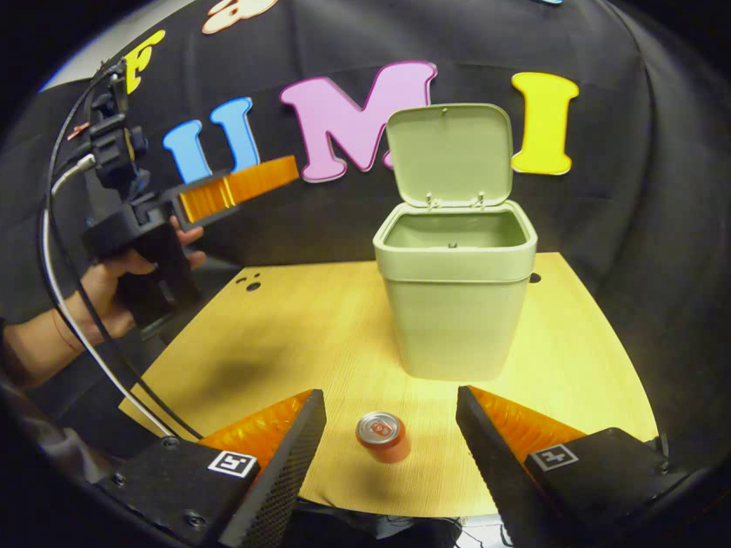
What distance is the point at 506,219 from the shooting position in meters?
0.403

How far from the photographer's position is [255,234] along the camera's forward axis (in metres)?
0.844

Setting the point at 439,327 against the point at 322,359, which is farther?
the point at 322,359

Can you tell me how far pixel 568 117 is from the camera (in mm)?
399

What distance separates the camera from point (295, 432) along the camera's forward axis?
0.098 meters

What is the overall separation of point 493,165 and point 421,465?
0.504 m

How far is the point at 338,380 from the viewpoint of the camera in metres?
0.467

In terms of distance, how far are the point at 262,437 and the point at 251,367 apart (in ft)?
1.639

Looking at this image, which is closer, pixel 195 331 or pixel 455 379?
pixel 455 379

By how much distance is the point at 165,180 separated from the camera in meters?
0.688

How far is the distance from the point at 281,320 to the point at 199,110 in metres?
0.680

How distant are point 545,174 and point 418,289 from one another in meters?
0.491

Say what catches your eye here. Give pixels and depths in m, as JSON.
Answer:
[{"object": "upright can", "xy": [382, 436], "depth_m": 0.256}, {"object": "small wooden table", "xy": [314, 336], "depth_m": 0.594}, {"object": "bin", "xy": [455, 301], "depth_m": 0.326}]

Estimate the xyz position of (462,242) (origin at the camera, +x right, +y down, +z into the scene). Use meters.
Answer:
(0.176, -0.065, 0.487)

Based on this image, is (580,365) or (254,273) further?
(254,273)

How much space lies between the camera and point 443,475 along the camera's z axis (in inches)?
10.49

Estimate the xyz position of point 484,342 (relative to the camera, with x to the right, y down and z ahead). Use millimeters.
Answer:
(162, 107, 351)

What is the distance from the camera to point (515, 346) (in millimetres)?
448
